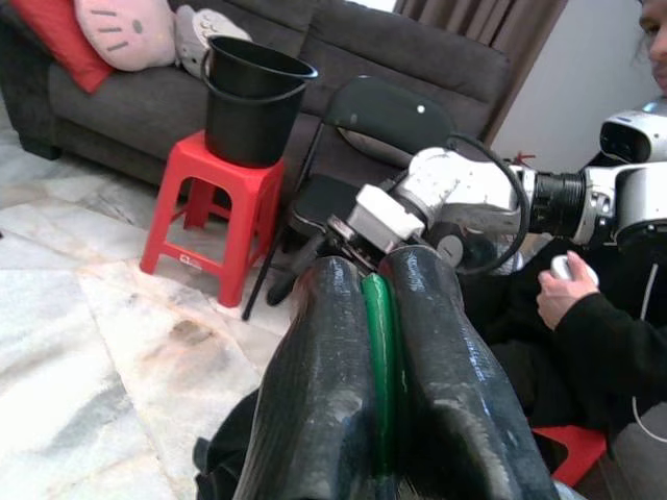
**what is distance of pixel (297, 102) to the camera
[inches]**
Roughly 44.2 inches.

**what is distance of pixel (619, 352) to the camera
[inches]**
Roughly 23.2 inches.

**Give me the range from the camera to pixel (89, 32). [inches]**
Roughly 52.3 inches.

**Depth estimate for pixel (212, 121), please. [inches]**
Roughly 45.5 inches.

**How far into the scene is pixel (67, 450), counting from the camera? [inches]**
Roughly 33.0 inches.

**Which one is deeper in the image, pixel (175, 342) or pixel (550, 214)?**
Pixel (175, 342).

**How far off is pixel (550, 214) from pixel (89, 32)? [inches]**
Roughly 59.7 inches.

